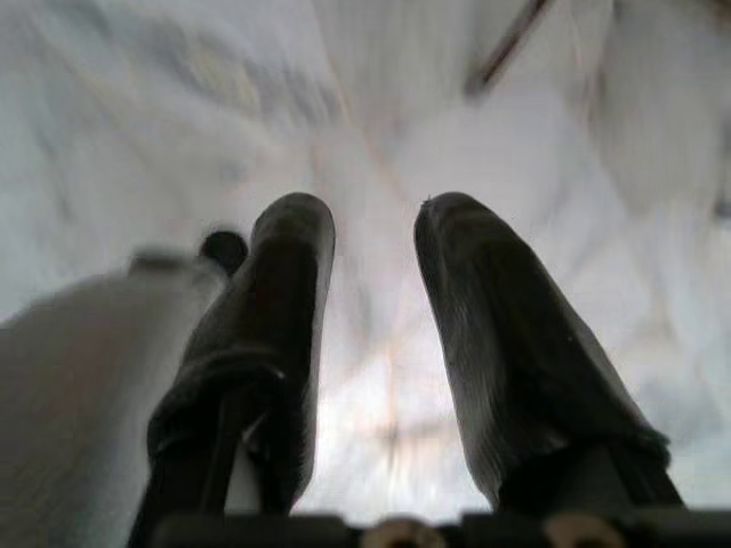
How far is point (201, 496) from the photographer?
7.2 cm

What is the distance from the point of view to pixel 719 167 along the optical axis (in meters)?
0.84

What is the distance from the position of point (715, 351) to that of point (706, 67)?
0.52 meters

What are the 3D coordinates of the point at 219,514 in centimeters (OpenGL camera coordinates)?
(-2.0, -3.3, -6.1)

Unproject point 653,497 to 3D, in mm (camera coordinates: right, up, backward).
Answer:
(45, -36, -70)

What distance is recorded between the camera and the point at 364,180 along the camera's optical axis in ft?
2.04

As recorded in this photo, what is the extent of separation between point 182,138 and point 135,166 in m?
0.07

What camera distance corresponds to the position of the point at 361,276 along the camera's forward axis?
0.63 meters

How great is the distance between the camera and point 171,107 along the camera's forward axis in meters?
0.58

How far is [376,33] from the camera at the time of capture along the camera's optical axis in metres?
0.61

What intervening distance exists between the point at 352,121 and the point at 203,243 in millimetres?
254

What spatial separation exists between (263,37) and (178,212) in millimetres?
253

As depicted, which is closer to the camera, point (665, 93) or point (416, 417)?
point (416, 417)

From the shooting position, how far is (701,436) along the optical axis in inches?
32.54

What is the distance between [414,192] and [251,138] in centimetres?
22.8

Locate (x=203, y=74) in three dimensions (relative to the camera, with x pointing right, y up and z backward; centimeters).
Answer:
(-20.7, 24.5, -58.1)

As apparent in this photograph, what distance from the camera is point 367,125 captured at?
618 millimetres

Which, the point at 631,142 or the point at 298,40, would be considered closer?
the point at 298,40

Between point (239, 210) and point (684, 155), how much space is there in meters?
0.79

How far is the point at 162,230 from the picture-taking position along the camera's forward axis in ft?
1.92

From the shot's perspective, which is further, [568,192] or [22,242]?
[568,192]
